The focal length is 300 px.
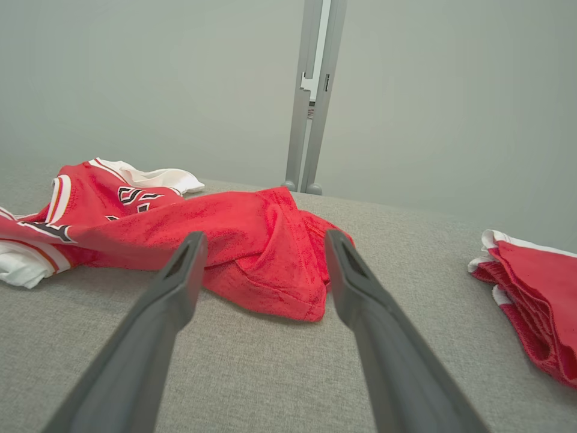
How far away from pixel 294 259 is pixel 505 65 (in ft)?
2.158

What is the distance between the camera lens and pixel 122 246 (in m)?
0.200

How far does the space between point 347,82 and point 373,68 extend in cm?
5.7

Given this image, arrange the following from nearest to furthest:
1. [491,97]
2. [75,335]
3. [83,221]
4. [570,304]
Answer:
[75,335] → [570,304] → [83,221] → [491,97]

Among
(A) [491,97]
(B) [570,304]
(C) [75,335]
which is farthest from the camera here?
(A) [491,97]

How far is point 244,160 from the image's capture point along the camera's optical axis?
77.0cm

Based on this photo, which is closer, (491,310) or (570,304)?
(570,304)

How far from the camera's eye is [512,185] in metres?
0.746

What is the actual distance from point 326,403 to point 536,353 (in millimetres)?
179

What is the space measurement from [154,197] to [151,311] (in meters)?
0.227

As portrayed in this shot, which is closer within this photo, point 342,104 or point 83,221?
point 83,221

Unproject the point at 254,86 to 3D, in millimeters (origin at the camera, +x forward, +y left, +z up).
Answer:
(676, 78, 300)

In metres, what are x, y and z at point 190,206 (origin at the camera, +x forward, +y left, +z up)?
(0.235, 0.080, 0.008)

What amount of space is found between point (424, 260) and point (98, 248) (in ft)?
1.056

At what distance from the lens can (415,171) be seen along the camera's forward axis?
75.1 centimetres

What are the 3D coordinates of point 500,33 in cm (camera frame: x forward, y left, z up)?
(59.4, -40.6, 35.1)

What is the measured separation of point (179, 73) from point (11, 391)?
0.683 m

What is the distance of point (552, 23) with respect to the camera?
1.889ft

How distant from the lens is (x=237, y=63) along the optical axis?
0.654 meters

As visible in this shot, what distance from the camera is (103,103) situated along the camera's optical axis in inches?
28.35

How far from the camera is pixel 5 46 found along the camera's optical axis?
25.79 inches

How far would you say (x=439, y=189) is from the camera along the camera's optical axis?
0.768 metres

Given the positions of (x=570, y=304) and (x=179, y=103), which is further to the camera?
(x=179, y=103)
